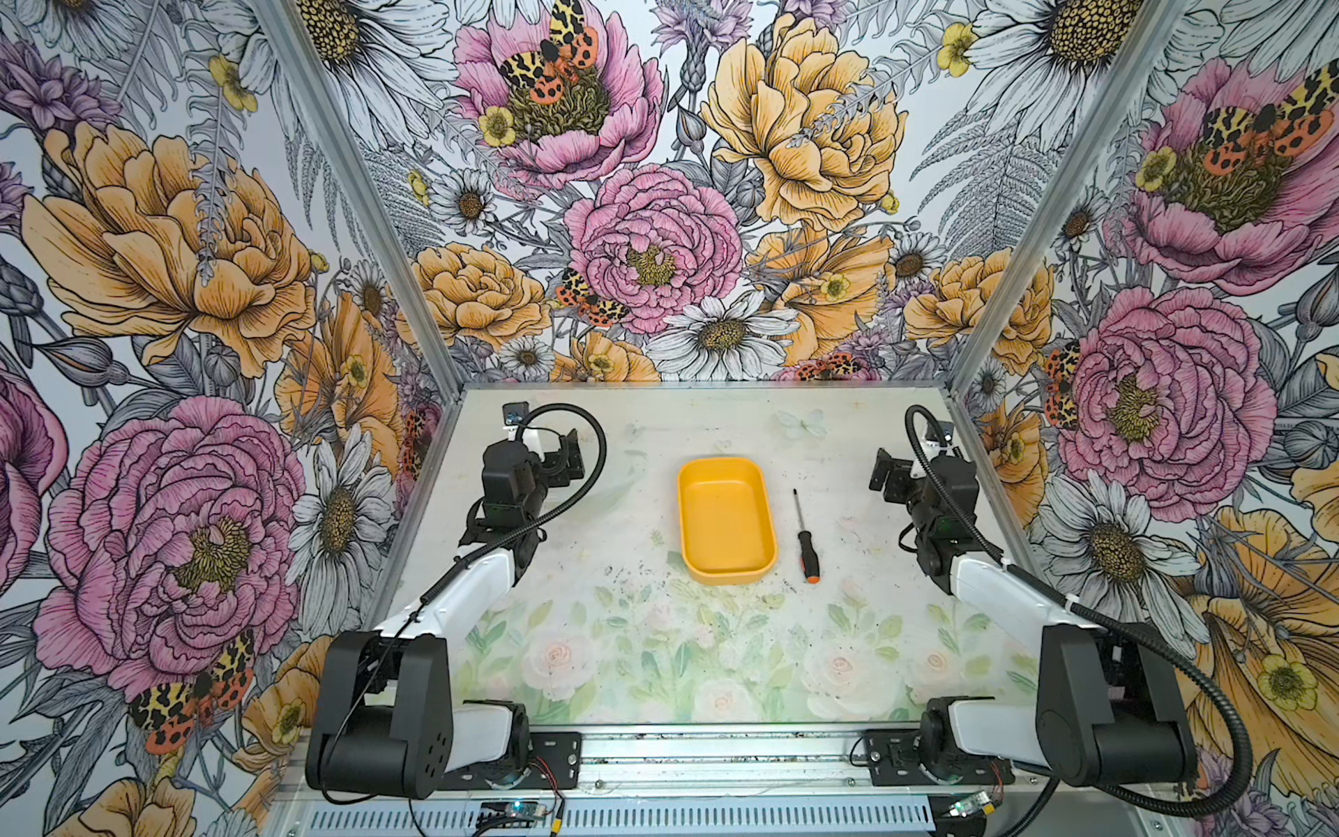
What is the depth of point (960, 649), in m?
0.859
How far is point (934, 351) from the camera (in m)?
1.223
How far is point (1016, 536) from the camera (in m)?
1.048
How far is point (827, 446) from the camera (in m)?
1.148
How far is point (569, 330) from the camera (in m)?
1.168
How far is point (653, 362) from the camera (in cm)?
123.4
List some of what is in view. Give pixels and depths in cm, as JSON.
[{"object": "black orange-tipped screwdriver", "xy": [811, 568], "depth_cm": 92.4}, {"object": "yellow plastic bin", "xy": [728, 535], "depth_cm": 97.8}]
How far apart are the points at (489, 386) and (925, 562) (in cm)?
101.8
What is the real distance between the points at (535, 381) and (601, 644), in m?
0.665
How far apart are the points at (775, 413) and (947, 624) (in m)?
0.531
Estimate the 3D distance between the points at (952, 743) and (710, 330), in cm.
84.2
